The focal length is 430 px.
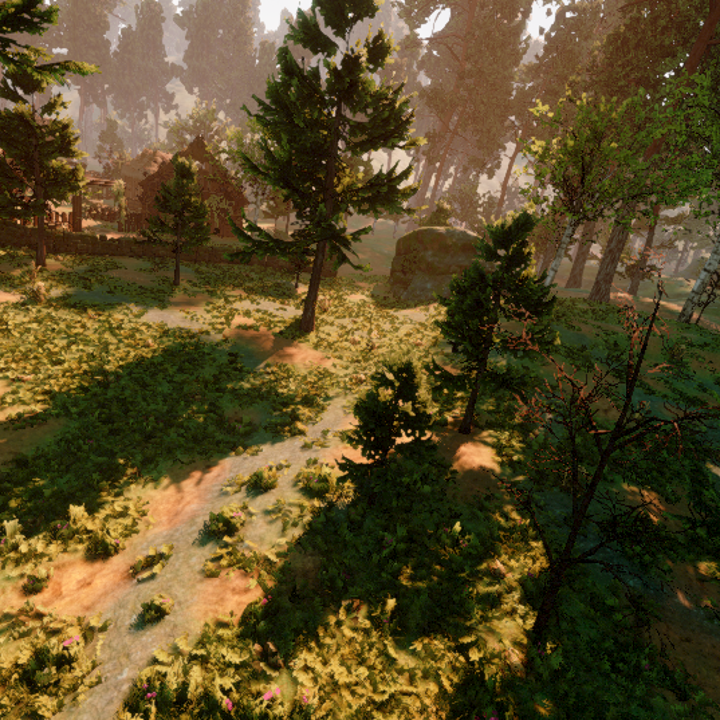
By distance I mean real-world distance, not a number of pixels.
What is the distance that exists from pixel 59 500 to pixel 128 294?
39.8ft

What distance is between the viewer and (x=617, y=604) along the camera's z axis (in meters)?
7.83

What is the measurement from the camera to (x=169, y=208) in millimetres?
19679

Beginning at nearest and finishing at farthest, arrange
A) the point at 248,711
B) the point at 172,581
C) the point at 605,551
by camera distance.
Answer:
the point at 248,711
the point at 172,581
the point at 605,551

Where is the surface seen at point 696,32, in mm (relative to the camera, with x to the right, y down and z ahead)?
(24362, -23837, 31088)

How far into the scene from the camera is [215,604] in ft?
23.1

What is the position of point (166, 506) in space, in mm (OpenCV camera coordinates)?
(-4383, 3273, 9691)

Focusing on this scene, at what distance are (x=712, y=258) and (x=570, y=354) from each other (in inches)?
676

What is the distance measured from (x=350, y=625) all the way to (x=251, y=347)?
12369 mm

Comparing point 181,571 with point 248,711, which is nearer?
point 248,711

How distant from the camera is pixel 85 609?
23.3ft

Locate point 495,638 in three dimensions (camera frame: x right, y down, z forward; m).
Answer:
(2.03, 4.21, 6.88)

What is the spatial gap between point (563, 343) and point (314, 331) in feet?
37.0

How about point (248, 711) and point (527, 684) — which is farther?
point (527, 684)

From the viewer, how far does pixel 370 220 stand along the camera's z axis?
232ft

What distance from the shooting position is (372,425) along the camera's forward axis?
794 cm

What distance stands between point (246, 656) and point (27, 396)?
10.5 m

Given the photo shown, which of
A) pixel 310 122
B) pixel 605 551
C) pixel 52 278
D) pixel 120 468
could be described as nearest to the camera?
pixel 605 551

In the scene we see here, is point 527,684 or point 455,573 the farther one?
point 455,573

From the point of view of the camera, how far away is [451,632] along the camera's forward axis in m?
7.01

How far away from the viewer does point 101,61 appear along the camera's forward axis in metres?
73.0

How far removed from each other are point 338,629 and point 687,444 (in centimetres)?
1301

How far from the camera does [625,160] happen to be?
56.2 ft
